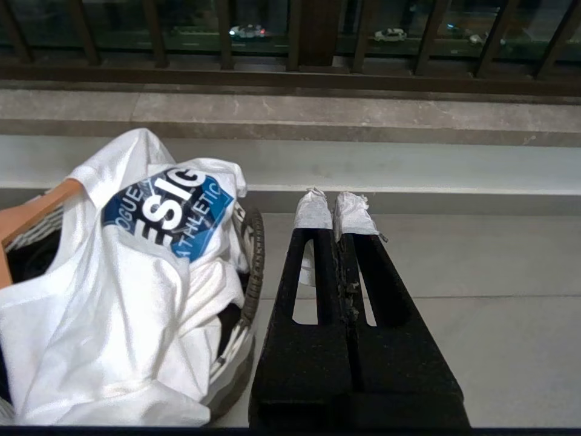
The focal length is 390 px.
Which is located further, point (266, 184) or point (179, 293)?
point (266, 184)

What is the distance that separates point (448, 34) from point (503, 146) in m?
0.259

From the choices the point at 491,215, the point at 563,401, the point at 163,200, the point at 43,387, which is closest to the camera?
the point at 43,387

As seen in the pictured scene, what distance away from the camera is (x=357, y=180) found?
88.6cm

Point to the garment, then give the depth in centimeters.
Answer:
[108, 303], 37.5 centimeters

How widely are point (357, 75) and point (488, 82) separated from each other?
25.7 centimetres

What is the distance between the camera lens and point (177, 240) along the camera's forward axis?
46.2 cm

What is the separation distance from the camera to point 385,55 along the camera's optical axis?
2.535 feet

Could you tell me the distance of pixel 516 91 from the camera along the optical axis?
30.40 inches

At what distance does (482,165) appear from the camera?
2.793ft

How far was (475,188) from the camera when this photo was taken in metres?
0.900

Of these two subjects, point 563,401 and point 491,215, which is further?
point 491,215

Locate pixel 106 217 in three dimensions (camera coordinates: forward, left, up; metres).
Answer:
(0.416, 0.192, 0.001)

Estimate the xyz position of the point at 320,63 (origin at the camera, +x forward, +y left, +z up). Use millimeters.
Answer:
(775, -60, 307)

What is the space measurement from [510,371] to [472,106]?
0.517m

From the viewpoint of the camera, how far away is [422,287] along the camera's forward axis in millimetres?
825

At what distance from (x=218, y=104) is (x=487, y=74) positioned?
53.2 cm

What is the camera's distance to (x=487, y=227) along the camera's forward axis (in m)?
0.930
